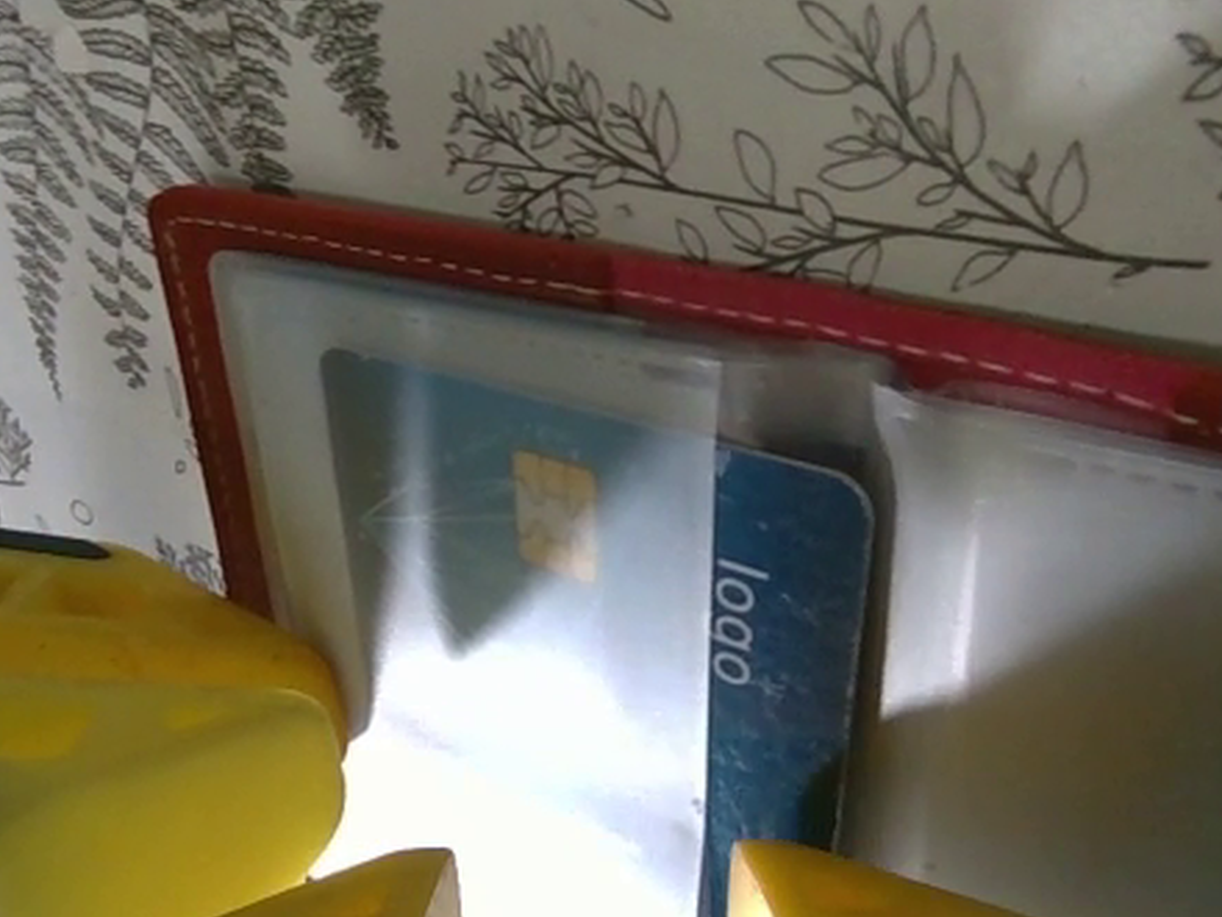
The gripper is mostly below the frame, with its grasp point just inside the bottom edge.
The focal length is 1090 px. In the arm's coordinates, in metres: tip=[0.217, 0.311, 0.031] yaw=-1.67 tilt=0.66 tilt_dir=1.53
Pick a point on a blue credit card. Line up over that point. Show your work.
Blue credit card: pixel (784, 623)
Spot straight below the gripper: (689, 798)
Offset right in the picture ~ 0.009 m
Offset up in the picture ~ 0.025 m
Picture right, in the arm's axes = (cos(yaw), sin(yaw)) = (cos(-1.67), sin(-1.67)) = (-0.099, -0.995)
Picture up, in the arm's axes = (-sin(yaw), cos(yaw)) = (0.995, -0.099)
Move = offset right * picture right + offset up * picture up = 0.009 * (-0.099, -0.995) + 0.025 * (0.995, -0.099) = (0.024, -0.011) m
Target = tip + move = (0.217, 0.311) + (0.024, -0.011) = (0.241, 0.300) m
Length of the move = sqrt(0.024**2 + (-0.011)**2) = 0.026 m
Lined up to begin with (within 0.02 m)? 0.026 >= 0.02, so no
